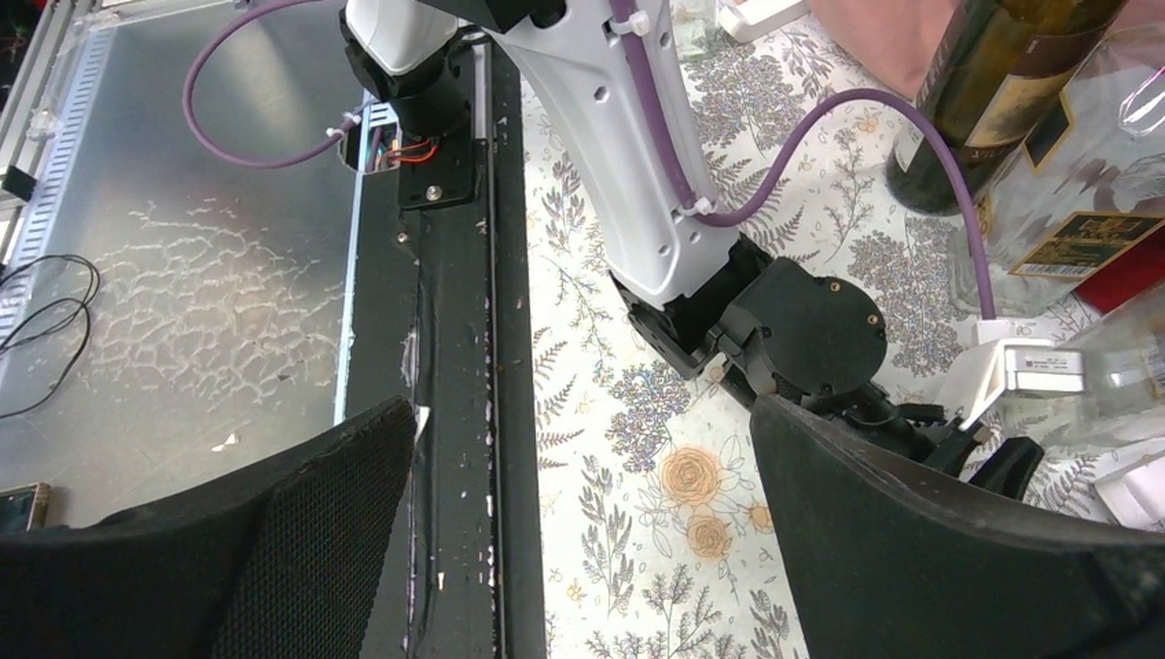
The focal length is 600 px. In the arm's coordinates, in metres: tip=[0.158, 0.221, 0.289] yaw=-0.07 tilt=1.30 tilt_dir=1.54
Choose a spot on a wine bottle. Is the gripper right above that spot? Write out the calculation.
Wine bottle: pixel (1017, 44)
Spot straight below the gripper: (652, 529)
Offset right in the image: about 0.218 m
Offset up in the image: about 0.227 m
Image right, in the arm's axes = (cos(yaw), sin(yaw)) = (cos(-0.07), sin(-0.07)) = (0.998, -0.070)
Image up, in the arm's axes = (-sin(yaw), cos(yaw)) = (0.070, 0.998)
Move = offset right * image right + offset up * image up = 0.218 * (0.998, -0.070) + 0.227 * (0.070, 0.998) = (0.233, 0.211) m
Goal = tip + move = (0.158, 0.221) + (0.233, 0.211) = (0.391, 0.432) m
Length of the move = sqrt(0.233^2 + 0.211^2) = 0.314 m
Lined up (within 0.02 m)? 0.314 >= 0.02, so no
